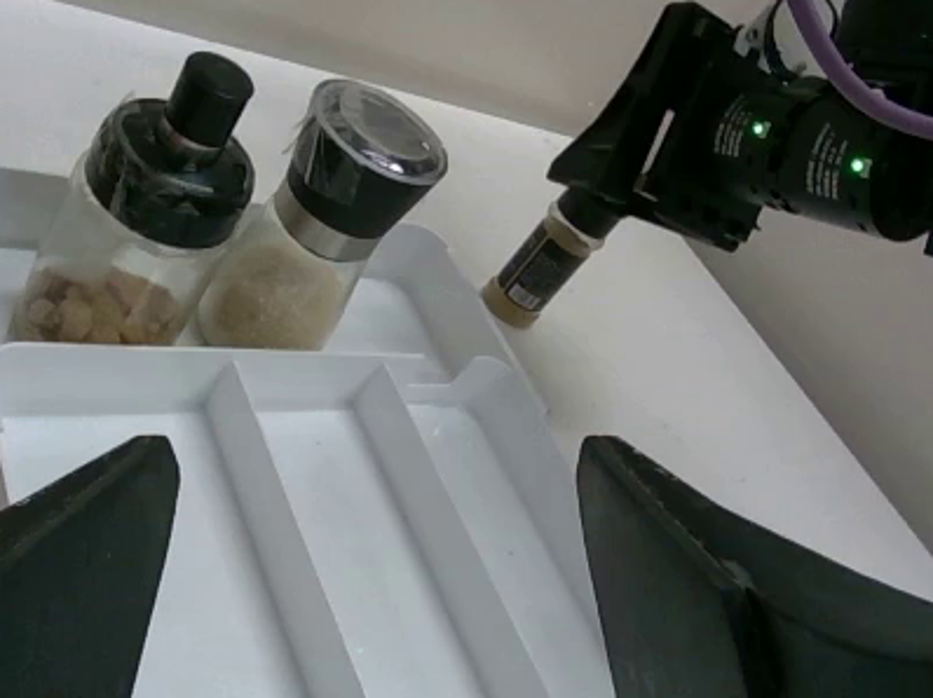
estimated depth of the small condiment bottle seen at 162,183: 31.1 centimeters.
the small condiment bottle seen at 162,183 est. width: 5.8 centimeters.
